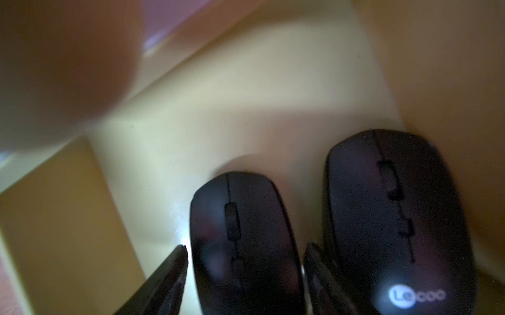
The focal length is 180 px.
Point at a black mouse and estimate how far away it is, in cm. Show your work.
Position in the image: (246, 260)
Opposite edges: (192, 252), (294, 240)
Size in pixels = sqrt((294 - 192)^2 + (252 - 240)^2) = 103 px
Real size: about 5.2 cm
Distance = focal length * real size / size in pixels = 180 * 5.2 / 103 = 9.1 cm
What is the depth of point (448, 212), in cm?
7.4
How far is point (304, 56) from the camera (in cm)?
10.8
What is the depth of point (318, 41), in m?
0.106
